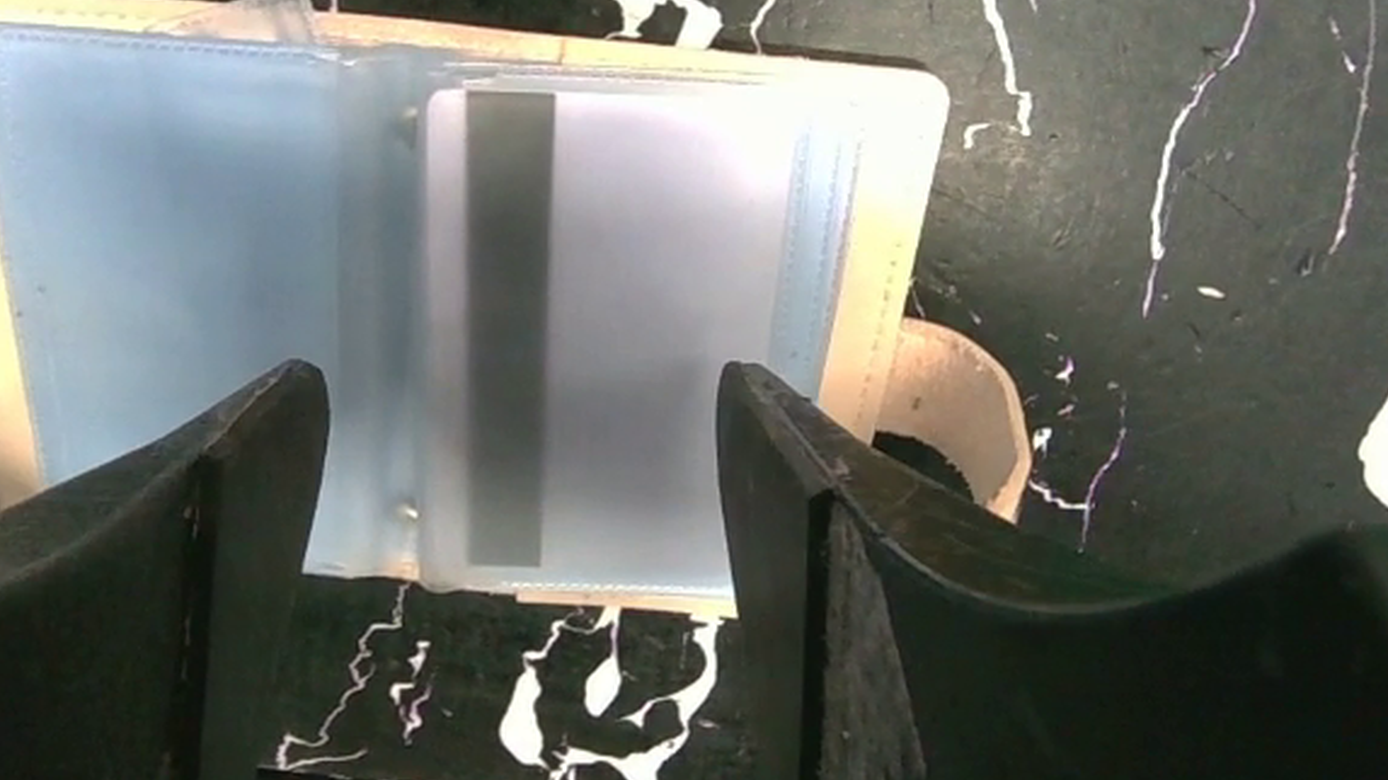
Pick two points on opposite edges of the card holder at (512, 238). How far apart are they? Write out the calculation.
Physical size ≈ 13.5 cm
Edge pixels: (5, 279), (826, 348)
Apparent size = sqrt((826 - 5)^2 + (348 - 279)^2) = 824 px
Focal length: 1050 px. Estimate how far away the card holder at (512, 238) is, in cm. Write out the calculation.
Depth = focal length * physical size / apparent size = 1050 * 13.5 / 824 = 17.2 cm
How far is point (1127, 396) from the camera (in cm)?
17.9
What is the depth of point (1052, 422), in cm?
18.1
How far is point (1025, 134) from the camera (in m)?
0.162
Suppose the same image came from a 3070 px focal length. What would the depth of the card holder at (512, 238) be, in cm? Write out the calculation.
Depth = focal length * physical size / apparent size = 3070 * 13.5 / 824 = 50.3 cm
